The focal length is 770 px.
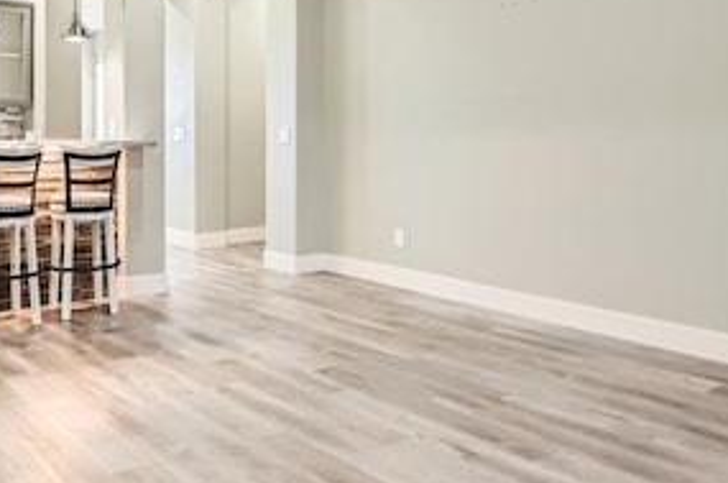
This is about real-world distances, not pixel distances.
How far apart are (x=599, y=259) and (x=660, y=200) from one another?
512 mm

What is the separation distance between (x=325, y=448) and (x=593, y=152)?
104 inches

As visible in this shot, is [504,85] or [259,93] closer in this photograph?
[504,85]

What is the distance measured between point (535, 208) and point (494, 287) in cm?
63

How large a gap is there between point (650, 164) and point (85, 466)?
11.0 feet

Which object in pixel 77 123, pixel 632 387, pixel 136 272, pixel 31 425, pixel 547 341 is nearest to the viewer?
pixel 31 425

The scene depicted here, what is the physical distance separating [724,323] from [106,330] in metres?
3.38

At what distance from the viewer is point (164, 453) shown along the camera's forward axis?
9.56ft

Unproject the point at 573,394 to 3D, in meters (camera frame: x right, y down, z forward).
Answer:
(0.91, 0.66, 3.77)

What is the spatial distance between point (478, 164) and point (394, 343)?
1.53 m

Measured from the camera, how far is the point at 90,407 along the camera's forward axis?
3335 millimetres

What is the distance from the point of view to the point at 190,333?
4.59 meters

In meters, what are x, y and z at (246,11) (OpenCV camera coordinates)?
(-1.26, -2.48, 7.99)

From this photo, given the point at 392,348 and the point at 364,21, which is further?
the point at 364,21

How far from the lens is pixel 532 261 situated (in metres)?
5.17

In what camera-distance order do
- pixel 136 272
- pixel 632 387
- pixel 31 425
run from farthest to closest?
pixel 136 272 > pixel 632 387 > pixel 31 425

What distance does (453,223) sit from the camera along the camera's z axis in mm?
5615

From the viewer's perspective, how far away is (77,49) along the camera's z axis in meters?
7.08

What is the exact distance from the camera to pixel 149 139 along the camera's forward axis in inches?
211

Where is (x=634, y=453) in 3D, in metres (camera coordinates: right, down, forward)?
(0.97, 0.75, 3.14)

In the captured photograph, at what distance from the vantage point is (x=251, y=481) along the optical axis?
273cm

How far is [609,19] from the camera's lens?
4600 millimetres
